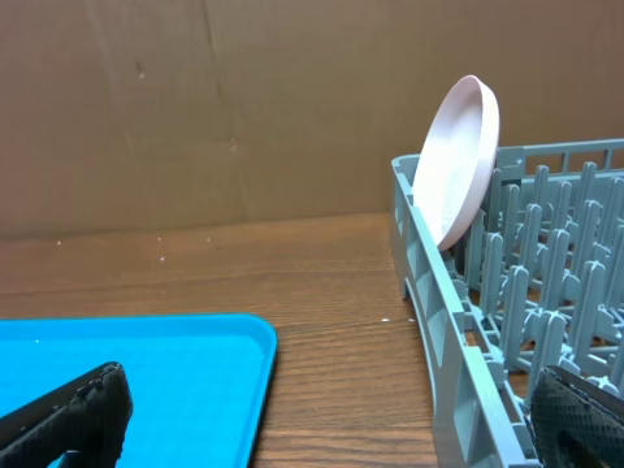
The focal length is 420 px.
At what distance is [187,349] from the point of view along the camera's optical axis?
386 millimetres

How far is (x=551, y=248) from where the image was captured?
1.139 ft

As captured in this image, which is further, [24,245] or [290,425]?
[24,245]

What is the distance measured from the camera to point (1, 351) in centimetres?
42.0

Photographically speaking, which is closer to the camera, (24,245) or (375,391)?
(375,391)

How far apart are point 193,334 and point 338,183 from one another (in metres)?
0.313

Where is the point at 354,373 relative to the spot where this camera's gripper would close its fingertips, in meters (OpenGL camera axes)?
(0.031, -0.078, -0.244)

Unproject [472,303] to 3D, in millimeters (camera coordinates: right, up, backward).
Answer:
(154, -66, -397)

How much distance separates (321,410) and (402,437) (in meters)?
0.061

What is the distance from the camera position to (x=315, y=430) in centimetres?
29.4

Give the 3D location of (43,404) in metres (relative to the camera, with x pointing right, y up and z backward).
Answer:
(-0.046, -0.029, -0.073)

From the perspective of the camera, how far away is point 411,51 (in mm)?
535

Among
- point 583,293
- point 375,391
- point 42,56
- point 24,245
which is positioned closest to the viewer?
point 583,293

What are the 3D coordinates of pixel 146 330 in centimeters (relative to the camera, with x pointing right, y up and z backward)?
(-15.9, -9.3, -41.1)

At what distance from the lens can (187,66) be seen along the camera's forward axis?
21.98 inches

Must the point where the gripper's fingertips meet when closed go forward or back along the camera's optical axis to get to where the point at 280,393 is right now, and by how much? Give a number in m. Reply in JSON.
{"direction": "forward", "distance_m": 0.236}

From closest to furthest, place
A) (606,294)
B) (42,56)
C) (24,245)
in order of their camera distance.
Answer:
(606,294), (42,56), (24,245)

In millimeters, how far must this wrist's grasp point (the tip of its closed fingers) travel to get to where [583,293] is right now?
263

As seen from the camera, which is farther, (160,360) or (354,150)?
(354,150)

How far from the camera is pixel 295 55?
54.5 centimetres

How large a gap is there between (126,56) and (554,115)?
0.577m

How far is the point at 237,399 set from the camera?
1.068 ft

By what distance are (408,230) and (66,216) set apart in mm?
549

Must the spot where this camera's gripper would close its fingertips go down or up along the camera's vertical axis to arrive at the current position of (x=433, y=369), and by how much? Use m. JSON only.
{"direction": "down", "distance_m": 0.057}

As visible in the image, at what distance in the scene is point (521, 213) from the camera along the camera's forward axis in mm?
513

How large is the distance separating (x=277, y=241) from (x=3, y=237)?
1.534ft

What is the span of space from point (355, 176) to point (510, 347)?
35.7 centimetres
